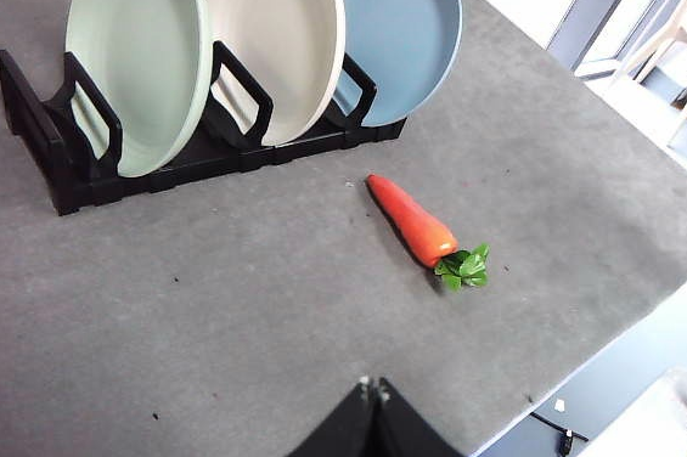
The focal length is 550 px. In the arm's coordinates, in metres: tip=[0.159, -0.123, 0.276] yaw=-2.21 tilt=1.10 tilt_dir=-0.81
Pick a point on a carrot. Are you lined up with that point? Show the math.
Carrot: at (431, 241)
Going straight down, the gripper lands: below the picture
Offset right in the picture ≈ 0.137 m
Offset up in the picture ≈ 0.327 m
Picture right, in the arm's axes = (cos(yaw), sin(yaw)) = (cos(-2.21), sin(-2.21)) = (-0.597, -0.803)
Picture up, in the arm's axes = (-sin(yaw), cos(yaw)) = (0.803, -0.597)
Move = offset right × picture right + offset up × picture up = 0.137 × (-0.597, -0.803) + 0.327 × (0.803, -0.597) = (0.181, -0.305) m
Goal = tip + move = (0.159, -0.123) + (0.181, -0.305) = (0.340, -0.428) m
Length of the move = √(0.181² + (-0.305)²) = 0.355 m
Lined up (within 0.02 m)? 0.355 ≥ 0.02, so no
